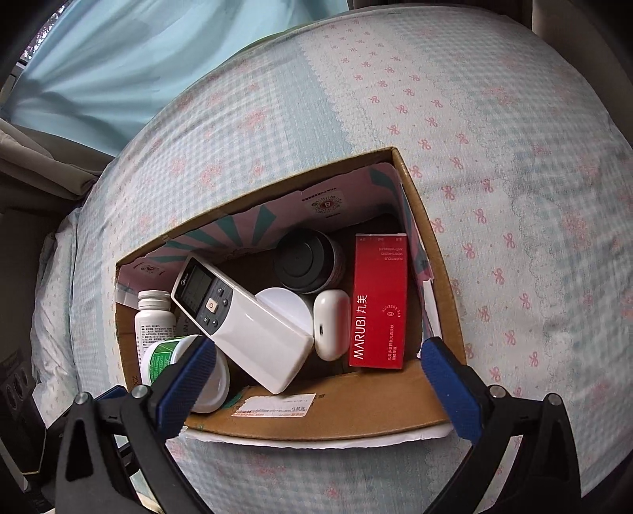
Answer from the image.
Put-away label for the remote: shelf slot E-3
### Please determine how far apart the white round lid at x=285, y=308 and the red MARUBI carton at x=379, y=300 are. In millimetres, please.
~76mm

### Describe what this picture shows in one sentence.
An open cardboard box holding a remote, bottles, a jar and other small items sits on patterned fabric, with gripper fingers at the bottom of the view.

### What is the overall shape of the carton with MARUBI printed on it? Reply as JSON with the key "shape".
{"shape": "rectangular"}

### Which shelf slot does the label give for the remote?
Shelf slot E-3

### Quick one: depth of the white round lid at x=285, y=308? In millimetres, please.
~195mm

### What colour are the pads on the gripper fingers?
The pads on the gripper fingers are blue.

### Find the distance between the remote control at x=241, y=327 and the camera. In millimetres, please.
~188mm

